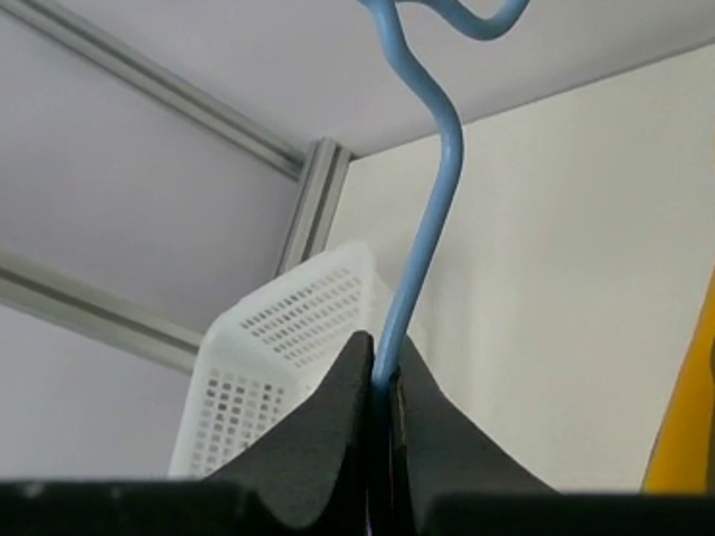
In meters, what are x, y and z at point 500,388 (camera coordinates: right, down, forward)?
(0.108, 0.091, 0.565)

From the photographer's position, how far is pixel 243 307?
0.727m

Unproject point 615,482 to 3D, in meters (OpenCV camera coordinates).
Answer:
(0.158, 0.132, 0.455)

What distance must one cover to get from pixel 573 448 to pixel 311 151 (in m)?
0.541

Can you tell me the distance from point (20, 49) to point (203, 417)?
421mm

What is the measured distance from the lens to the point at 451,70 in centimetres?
70.0

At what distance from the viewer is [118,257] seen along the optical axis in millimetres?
824

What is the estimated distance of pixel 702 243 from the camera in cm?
47.7

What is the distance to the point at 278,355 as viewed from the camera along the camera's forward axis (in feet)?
2.522

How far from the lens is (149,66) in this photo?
844 millimetres

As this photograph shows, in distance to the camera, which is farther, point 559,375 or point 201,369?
point 201,369

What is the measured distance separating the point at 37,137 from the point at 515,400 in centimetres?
55.3

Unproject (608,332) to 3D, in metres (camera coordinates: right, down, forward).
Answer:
(0.171, 0.044, 0.506)

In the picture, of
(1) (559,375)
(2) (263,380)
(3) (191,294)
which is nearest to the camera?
(1) (559,375)

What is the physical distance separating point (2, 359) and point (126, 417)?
0.456ft

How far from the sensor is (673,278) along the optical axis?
483 mm

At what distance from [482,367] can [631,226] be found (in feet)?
0.511

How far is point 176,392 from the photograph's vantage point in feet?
2.779

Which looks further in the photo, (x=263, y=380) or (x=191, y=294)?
(x=191, y=294)

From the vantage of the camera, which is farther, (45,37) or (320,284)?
(45,37)

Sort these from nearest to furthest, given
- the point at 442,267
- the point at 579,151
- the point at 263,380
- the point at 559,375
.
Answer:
the point at 559,375 → the point at 579,151 → the point at 442,267 → the point at 263,380

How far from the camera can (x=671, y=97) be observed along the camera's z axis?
0.549 m

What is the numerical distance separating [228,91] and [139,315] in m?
0.286
